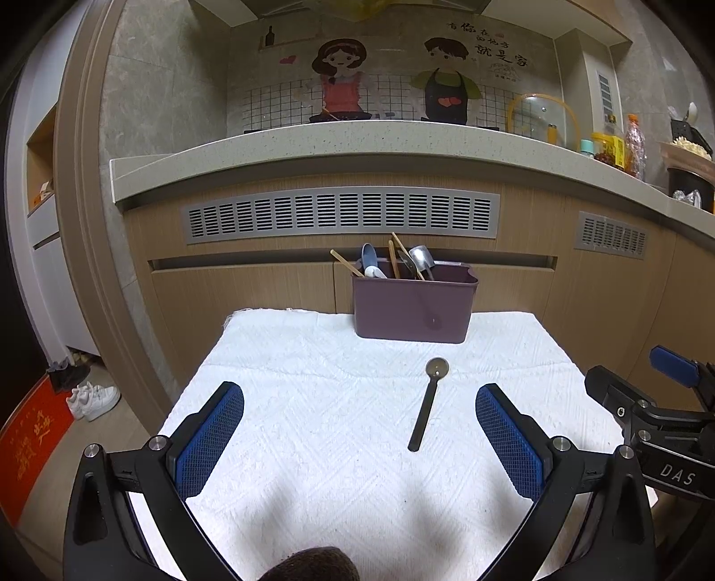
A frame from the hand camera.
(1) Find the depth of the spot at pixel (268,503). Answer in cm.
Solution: 18.7
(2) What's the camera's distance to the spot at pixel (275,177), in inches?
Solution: 16.0
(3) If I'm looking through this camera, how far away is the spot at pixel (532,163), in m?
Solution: 0.339
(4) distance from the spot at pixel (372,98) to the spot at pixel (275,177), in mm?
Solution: 658
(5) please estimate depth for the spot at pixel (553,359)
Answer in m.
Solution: 0.344
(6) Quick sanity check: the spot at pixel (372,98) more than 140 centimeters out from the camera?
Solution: No.
